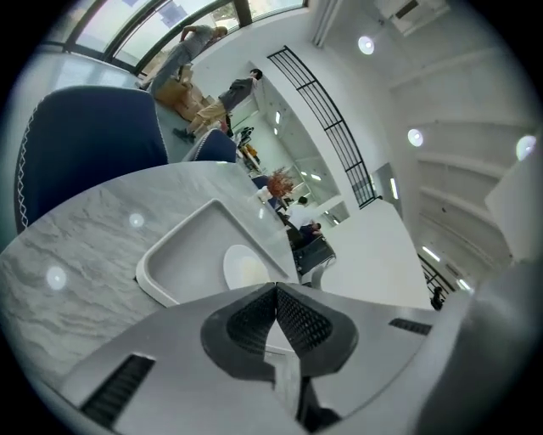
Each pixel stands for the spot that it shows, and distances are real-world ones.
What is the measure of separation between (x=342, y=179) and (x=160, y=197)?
453.6 cm

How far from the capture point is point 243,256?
0.307m

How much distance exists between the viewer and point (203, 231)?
0.237m

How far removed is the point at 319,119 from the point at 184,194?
436.3cm

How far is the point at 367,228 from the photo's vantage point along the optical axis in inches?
128.59

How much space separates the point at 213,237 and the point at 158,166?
0.664ft

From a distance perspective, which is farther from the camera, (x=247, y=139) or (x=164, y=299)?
(x=247, y=139)

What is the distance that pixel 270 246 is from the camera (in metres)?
0.533

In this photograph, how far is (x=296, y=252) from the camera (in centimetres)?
330.4

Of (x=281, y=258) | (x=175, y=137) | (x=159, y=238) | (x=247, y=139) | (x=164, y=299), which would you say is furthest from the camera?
(x=247, y=139)

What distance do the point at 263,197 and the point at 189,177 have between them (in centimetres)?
54.2

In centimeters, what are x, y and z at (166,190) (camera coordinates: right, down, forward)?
(-21.5, -5.7, 21.1)

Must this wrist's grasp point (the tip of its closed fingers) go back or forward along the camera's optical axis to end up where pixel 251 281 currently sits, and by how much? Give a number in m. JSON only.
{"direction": "forward", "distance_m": 0.171}

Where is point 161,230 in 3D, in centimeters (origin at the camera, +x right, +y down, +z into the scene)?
(-18.0, 1.9, 16.7)

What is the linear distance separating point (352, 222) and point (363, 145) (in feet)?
8.314

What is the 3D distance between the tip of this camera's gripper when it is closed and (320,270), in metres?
1.546

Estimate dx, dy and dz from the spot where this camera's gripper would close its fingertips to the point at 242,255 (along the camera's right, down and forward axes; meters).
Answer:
(-0.086, 0.036, 0.195)

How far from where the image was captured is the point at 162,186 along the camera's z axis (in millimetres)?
206

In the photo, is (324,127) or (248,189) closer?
(248,189)

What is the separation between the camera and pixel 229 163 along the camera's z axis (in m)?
0.683

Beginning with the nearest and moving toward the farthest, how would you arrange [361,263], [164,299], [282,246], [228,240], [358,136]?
[164,299], [228,240], [282,246], [361,263], [358,136]

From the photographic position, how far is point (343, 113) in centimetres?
293.2

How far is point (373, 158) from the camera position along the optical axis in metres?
3.471

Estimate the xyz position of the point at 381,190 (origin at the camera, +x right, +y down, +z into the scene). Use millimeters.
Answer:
(4295, -1128, 4208)

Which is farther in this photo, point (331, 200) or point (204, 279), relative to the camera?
point (331, 200)

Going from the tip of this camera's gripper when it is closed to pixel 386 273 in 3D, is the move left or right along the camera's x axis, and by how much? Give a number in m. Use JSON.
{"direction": "right", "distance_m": 2.455}

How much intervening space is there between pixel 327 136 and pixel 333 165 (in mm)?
900
